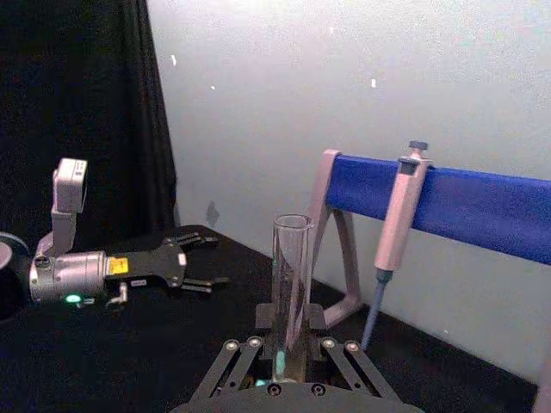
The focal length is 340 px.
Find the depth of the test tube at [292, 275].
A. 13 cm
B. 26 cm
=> A
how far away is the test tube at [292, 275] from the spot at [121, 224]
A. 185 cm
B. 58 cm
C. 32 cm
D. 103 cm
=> D
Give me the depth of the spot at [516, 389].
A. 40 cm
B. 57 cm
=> A
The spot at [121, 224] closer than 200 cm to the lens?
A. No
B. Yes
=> B
